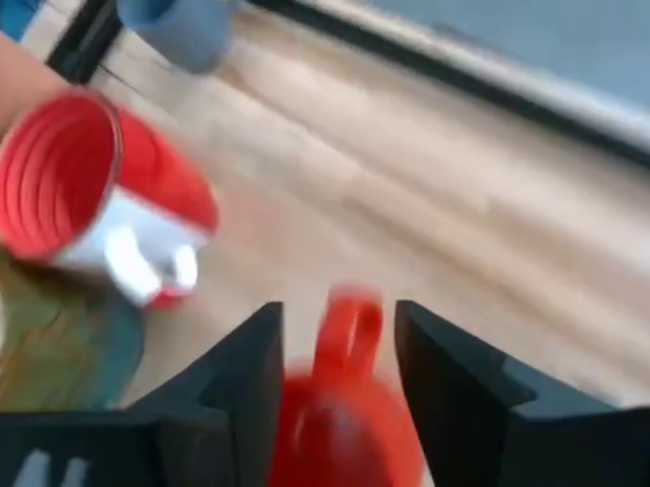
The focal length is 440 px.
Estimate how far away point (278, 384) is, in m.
0.09
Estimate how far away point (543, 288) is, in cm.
34.3
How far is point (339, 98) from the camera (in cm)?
43.4
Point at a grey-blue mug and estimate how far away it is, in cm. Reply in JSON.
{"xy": [184, 26], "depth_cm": 44.4}
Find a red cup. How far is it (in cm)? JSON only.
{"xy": [103, 209], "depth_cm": 19.0}
